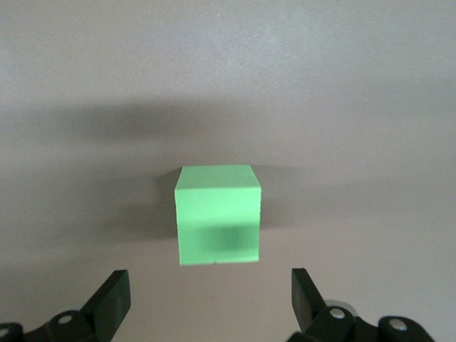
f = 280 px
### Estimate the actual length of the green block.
roughly 0.080 m

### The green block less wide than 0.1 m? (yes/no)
yes

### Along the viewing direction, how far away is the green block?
roughly 0.185 m

